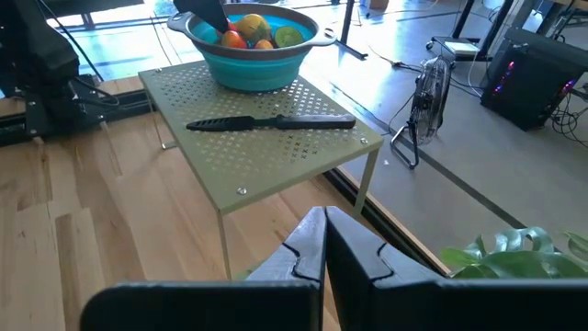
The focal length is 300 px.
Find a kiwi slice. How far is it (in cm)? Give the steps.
Pixel: (288, 38)
Edges: (274, 39), (301, 33)
Apparent span = sqrt((301 - 274)^2 + (39 - 33)^2) = 28 px
Real span: about 4.5 cm
Distance = focal length * real span / apparent span = 300 * 4.5 / 28 = 48.2 cm
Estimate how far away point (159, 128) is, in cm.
61.1
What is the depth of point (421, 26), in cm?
415.4
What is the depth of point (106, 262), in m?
0.388
